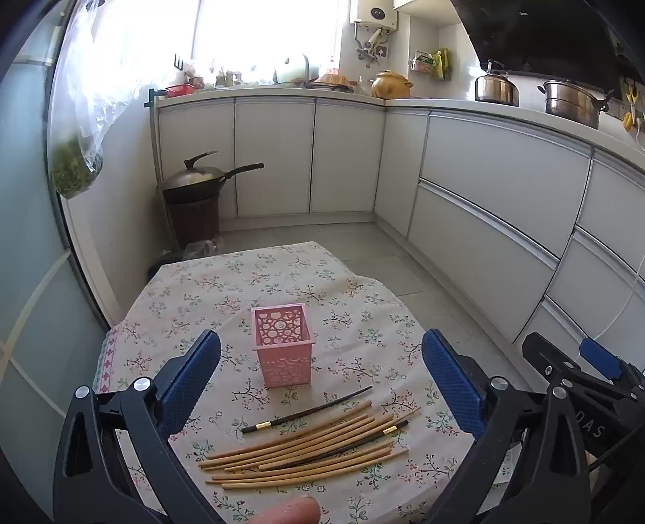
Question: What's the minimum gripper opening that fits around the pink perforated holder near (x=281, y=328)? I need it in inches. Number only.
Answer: 2.9

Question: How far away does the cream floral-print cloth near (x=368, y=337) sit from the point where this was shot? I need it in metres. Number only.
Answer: 0.432

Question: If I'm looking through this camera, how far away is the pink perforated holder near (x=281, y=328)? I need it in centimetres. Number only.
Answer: 35.2

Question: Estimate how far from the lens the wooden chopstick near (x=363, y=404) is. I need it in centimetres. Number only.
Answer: 30.9

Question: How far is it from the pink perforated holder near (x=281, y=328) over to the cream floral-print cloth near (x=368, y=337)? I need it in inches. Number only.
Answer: 6.6

